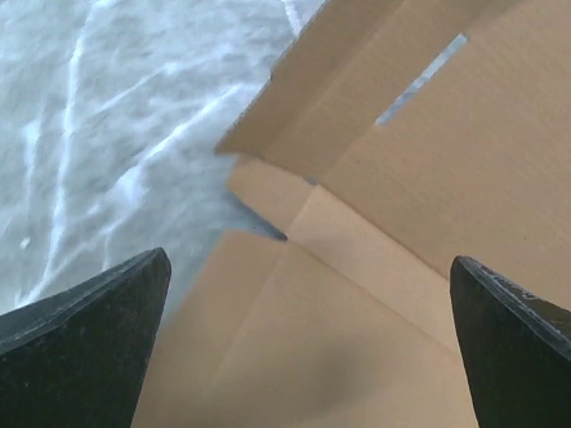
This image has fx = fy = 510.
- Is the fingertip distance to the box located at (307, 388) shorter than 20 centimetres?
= Yes
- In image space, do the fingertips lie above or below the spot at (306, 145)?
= Below
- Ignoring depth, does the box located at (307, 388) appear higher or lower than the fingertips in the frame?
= Lower
